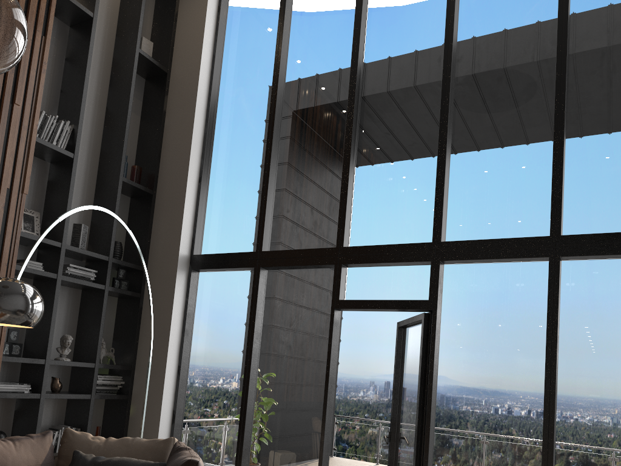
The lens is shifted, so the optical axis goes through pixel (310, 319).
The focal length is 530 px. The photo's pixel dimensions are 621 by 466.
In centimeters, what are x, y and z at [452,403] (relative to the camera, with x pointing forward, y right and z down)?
(407, 109, 65)

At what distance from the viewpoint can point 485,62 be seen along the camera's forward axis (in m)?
4.31

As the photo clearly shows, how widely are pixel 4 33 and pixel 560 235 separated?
11.6ft

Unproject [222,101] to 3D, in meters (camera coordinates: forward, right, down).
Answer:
(5.68, -0.94, -2.33)

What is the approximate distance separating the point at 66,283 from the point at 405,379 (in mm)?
3214

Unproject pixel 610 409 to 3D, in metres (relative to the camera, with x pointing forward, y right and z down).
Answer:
(3.56, 2.01, 0.61)

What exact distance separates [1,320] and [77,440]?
1417 millimetres

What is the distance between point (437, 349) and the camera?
163 inches

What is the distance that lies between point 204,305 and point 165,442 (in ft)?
6.93

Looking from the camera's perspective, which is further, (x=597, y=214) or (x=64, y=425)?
(x=64, y=425)

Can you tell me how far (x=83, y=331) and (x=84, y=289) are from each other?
41 cm

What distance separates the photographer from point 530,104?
4.09m

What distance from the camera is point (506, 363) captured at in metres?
3.92

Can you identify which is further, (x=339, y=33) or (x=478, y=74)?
(x=339, y=33)

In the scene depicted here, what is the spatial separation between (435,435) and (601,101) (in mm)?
2743

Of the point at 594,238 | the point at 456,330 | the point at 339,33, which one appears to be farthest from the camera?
the point at 339,33

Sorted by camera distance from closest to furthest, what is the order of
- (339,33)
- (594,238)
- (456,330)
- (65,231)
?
(594,238) → (456,330) → (65,231) → (339,33)

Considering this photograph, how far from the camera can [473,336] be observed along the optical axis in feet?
13.3

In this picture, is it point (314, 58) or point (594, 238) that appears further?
point (314, 58)

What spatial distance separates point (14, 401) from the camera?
4658mm

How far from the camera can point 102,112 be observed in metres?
5.40

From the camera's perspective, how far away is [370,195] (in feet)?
15.3

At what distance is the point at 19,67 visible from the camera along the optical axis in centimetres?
413
